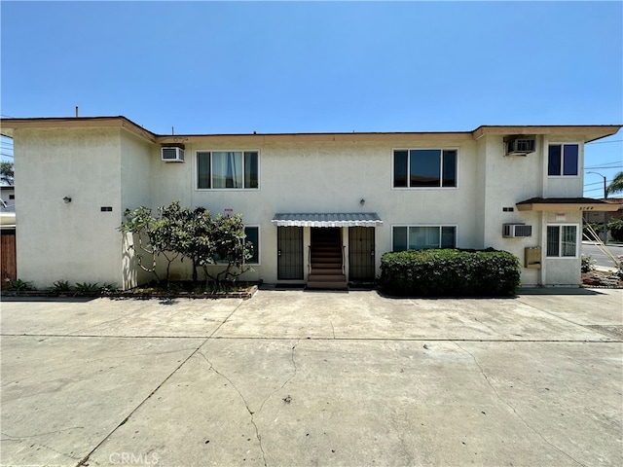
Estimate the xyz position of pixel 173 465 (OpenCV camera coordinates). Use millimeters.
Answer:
(-1370, 2310, 2805)

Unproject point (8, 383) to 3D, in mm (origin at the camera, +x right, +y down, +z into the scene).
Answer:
(-4664, 2313, 4336)

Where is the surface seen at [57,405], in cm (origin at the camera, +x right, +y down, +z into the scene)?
(-342, 232, 381)

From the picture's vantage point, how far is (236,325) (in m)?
6.99

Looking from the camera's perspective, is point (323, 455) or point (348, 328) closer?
point (323, 455)

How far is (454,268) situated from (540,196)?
5227 millimetres

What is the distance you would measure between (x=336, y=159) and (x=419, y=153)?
3451mm

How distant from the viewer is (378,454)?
2.96 meters

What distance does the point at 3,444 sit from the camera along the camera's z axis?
308 cm

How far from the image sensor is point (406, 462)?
2.86 metres

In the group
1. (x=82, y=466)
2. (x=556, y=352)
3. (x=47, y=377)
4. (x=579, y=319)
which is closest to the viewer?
(x=82, y=466)

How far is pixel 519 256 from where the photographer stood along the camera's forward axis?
446 inches

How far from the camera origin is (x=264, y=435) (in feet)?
10.6

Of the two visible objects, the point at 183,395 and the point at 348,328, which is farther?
the point at 348,328

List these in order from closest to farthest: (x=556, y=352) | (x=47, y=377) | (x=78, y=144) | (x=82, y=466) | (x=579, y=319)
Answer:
(x=82, y=466) < (x=47, y=377) < (x=556, y=352) < (x=579, y=319) < (x=78, y=144)

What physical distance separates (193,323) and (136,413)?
3602 millimetres

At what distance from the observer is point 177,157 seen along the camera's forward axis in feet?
37.7

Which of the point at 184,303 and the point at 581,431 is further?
the point at 184,303

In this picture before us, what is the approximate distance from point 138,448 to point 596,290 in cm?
1508

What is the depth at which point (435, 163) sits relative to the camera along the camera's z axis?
11773mm

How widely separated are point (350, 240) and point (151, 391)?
954 cm

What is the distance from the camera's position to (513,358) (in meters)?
5.25

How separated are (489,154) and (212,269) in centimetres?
1218
